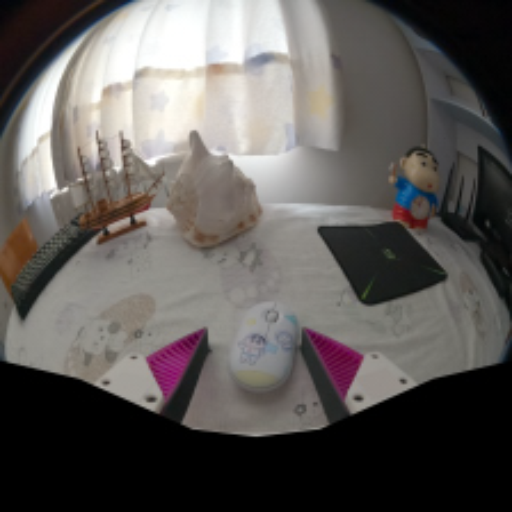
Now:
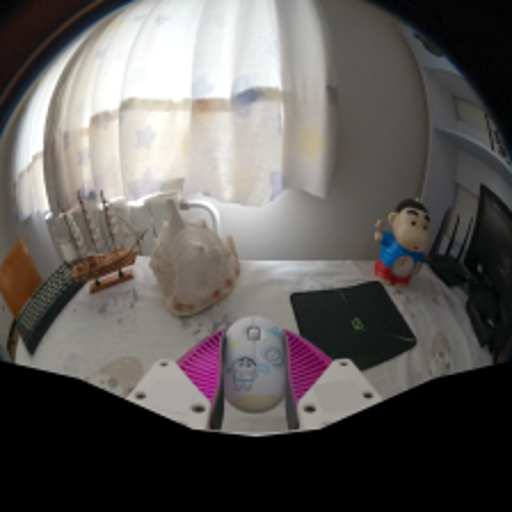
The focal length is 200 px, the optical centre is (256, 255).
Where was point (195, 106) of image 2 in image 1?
[210, 69]
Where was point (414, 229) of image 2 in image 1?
[426, 169]
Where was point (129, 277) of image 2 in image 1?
[142, 224]
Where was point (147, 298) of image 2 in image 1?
[162, 237]
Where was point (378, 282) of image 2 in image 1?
[398, 223]
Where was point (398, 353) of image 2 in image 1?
[434, 282]
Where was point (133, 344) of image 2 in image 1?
[145, 280]
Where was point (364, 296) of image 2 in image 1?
[389, 232]
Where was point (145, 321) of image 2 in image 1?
[160, 257]
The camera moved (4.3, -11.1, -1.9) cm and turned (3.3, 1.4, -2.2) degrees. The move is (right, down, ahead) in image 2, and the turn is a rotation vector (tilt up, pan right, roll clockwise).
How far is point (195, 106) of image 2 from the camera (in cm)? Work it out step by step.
Match in image 1: (210, 69)
Lens distortion: too large to triangulate
Estimated depth ≈ 40.4 cm
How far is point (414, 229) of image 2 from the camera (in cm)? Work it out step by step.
Match in image 1: (426, 169)
Lens distortion: too large to triangulate
Estimated depth ≈ 33.7 cm
